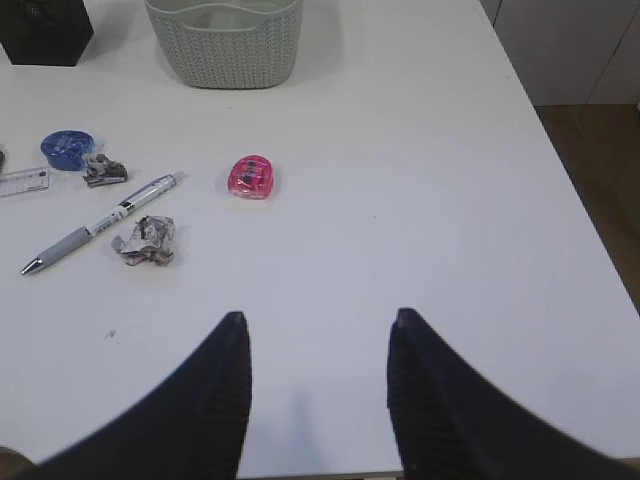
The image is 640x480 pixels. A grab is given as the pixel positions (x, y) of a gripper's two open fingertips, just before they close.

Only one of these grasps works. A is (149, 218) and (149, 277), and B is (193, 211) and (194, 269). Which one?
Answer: A

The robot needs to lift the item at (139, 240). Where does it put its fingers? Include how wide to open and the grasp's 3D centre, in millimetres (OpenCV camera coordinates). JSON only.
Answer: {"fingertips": [[106, 248], [193, 235]], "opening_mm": 68, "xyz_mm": [-137, 16, 394]}

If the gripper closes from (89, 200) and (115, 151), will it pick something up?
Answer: Yes

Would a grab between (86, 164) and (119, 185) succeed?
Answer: No

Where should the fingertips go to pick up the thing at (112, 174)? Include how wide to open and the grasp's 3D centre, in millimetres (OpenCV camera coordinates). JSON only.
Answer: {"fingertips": [[90, 201], [117, 150]], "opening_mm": 63, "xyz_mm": [-194, -42, 442]}

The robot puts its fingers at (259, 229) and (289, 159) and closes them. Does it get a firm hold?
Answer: No

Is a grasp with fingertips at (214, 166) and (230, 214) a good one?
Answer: No

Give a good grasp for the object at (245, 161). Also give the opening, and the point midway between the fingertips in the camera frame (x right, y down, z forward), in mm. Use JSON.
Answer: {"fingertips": [[216, 185], [284, 177]], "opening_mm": 62, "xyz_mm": [-64, -36, 441]}

